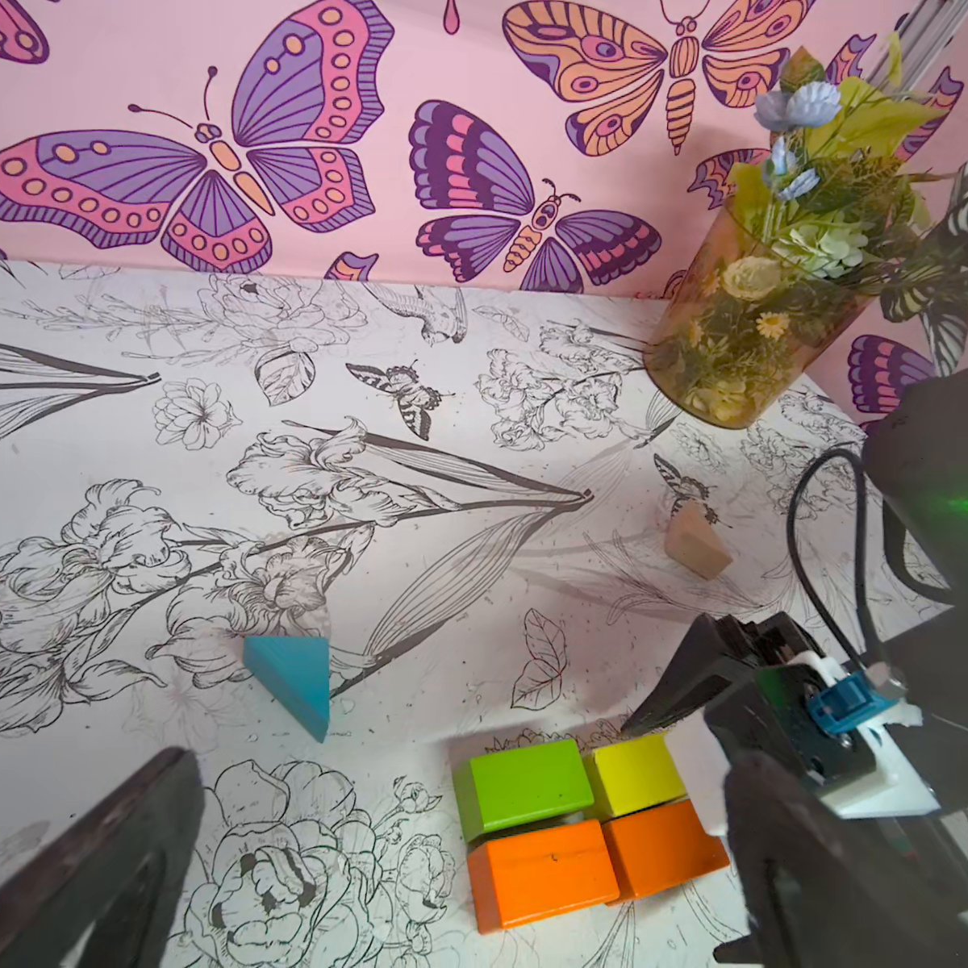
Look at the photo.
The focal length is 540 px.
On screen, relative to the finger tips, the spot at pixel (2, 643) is higher.
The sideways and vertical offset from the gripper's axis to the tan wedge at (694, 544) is 0.177m right and 0.147m down.
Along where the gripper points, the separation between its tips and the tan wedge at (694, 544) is 0.291m.
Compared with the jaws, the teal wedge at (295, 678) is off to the left.
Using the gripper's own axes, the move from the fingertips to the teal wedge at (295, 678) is 0.082m left, 0.112m down and 0.130m forward.
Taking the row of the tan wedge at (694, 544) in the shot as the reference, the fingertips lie below it.
